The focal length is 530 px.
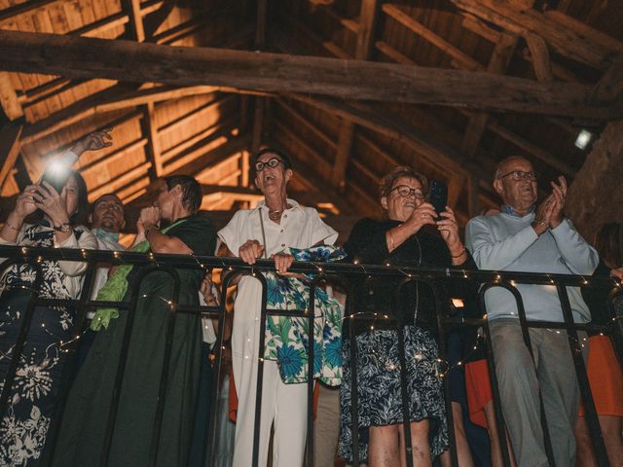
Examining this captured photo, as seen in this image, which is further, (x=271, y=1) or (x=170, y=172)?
(x=170, y=172)

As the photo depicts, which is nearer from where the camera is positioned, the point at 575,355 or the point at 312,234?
the point at 575,355

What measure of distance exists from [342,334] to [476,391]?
66 cm

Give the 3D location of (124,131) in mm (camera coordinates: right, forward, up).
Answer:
(-2685, 7625, 1458)

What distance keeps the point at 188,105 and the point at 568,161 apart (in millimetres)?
5345

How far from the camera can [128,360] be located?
6.72 ft

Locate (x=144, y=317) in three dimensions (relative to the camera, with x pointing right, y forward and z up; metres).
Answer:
(-0.67, 2.12, -0.34)

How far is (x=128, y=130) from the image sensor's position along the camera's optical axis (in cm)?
768

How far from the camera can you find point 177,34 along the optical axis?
675 cm

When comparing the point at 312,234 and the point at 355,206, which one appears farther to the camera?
the point at 355,206

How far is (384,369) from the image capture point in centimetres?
203

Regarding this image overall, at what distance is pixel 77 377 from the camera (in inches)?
82.7

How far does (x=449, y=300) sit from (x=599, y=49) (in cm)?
331

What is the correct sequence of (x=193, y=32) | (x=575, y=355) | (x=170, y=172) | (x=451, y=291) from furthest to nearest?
(x=170, y=172), (x=193, y=32), (x=451, y=291), (x=575, y=355)

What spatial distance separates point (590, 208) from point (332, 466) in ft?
11.3

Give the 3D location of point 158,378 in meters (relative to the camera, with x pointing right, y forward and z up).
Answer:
(-0.58, 2.01, -0.55)

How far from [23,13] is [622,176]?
5.55 meters

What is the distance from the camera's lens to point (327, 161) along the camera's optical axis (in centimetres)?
910

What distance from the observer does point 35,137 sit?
20.1 ft

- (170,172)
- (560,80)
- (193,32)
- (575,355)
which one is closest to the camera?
(575,355)

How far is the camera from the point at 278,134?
959 cm

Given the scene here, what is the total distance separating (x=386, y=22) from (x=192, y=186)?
437cm

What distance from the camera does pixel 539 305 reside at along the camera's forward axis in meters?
2.35
